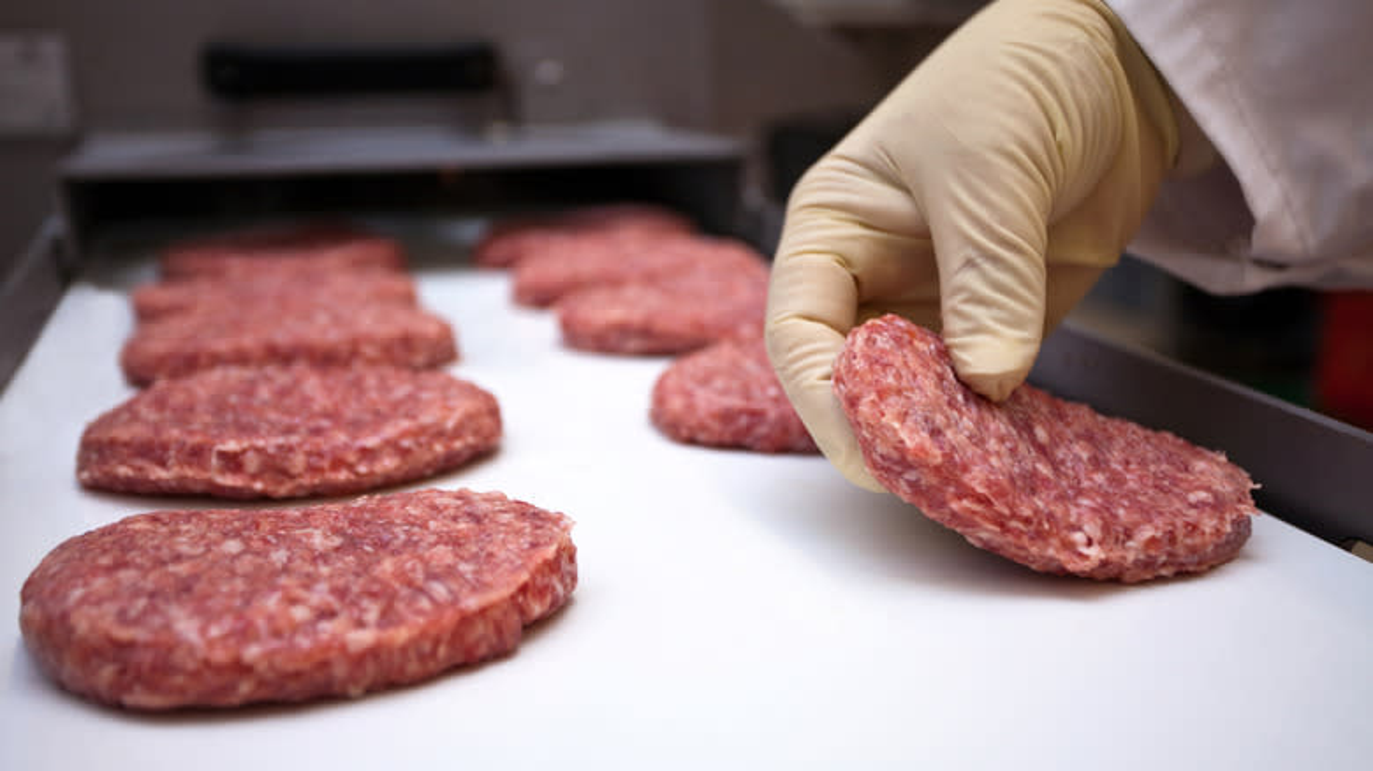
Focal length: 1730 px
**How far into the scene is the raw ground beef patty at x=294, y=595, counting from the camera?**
Approx. 13.5 in.

